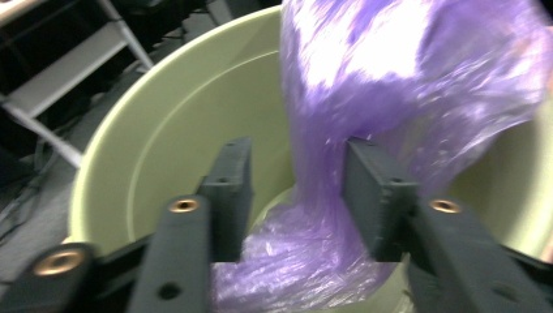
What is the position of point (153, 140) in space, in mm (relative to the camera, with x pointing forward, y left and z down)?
(192, 84, -11)

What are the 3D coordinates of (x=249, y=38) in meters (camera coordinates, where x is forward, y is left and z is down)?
(0.215, 0.020, -0.090)

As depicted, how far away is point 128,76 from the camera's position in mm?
2028

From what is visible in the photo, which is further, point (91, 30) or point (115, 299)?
point (91, 30)

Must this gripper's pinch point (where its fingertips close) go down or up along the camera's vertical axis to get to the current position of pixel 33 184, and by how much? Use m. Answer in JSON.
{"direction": "down", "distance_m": 0.145}

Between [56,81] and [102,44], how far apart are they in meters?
0.349

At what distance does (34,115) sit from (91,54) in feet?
1.584

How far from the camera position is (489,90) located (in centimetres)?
9.7

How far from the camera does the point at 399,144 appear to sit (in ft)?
0.333

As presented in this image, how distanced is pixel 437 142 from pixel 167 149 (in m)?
0.168

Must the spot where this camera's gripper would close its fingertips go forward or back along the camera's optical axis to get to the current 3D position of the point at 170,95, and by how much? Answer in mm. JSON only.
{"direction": "forward", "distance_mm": 88}

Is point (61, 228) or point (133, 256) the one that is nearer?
point (133, 256)

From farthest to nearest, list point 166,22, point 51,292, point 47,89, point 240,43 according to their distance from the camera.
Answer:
point 166,22 > point 47,89 > point 240,43 > point 51,292

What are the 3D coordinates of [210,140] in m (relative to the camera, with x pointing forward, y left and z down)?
(0.231, 0.054, -0.014)

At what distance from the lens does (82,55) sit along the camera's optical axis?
168.3 centimetres

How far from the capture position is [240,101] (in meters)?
0.237

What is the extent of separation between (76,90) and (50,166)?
516 millimetres

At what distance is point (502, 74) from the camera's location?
0.098 meters

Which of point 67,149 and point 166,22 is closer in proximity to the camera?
point 67,149

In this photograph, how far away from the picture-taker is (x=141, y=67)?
6.503ft

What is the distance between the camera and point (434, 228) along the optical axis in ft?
0.205

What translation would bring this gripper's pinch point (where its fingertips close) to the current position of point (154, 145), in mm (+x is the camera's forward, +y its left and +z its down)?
(79, 93, -15)

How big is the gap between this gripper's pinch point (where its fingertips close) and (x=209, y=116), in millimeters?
135

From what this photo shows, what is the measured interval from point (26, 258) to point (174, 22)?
65.98 inches

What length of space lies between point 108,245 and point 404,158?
0.132 m

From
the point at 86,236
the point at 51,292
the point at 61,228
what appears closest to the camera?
the point at 51,292

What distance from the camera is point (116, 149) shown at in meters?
0.168
